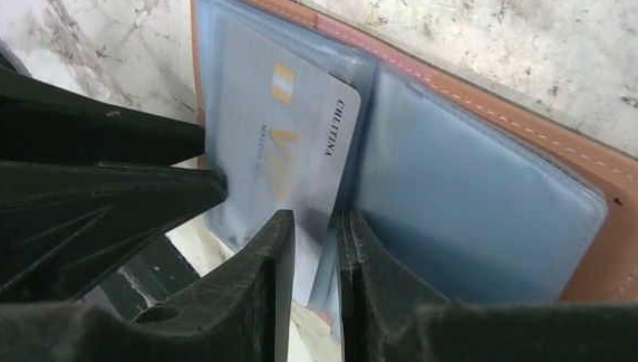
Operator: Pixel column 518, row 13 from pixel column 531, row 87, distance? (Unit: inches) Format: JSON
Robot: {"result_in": 0.6}
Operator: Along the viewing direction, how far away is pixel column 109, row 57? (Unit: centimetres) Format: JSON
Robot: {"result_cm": 25.6}
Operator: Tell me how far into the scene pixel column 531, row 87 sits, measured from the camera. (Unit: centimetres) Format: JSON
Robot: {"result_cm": 10.2}
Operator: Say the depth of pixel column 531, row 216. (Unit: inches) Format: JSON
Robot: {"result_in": 4.2}
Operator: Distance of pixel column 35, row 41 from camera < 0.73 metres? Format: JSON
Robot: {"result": true}
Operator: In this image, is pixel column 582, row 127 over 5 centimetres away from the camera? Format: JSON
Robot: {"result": true}
